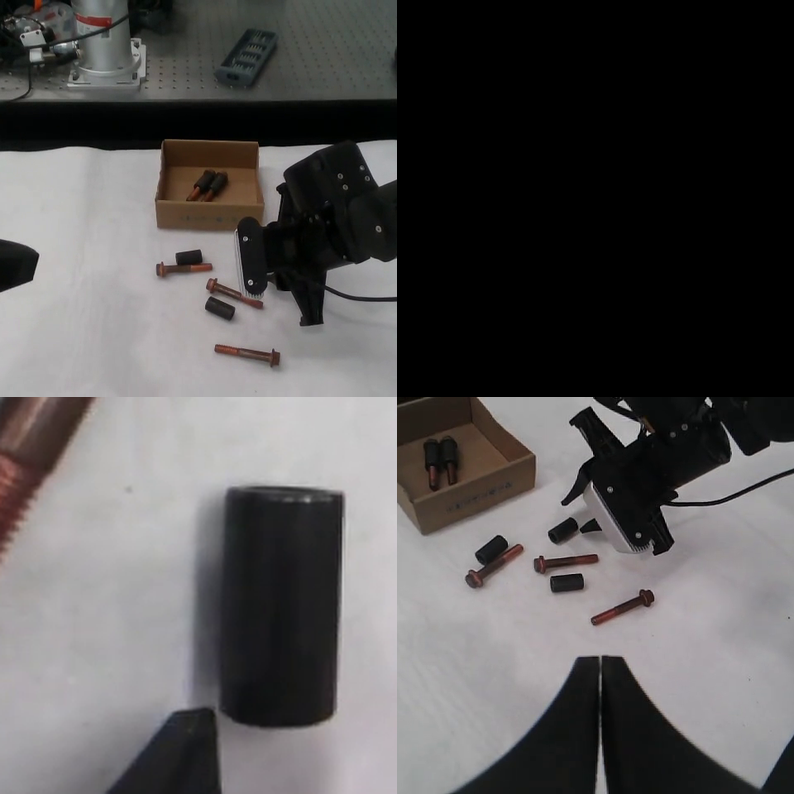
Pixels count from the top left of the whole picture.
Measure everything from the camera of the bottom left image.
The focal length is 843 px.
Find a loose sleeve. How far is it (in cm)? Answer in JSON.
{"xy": [282, 602], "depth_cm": 12.1}
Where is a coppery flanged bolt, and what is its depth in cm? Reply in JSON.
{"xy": [47, 419], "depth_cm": 10.3}
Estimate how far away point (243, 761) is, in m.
0.14
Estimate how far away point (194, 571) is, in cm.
12.8
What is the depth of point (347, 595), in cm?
14.4
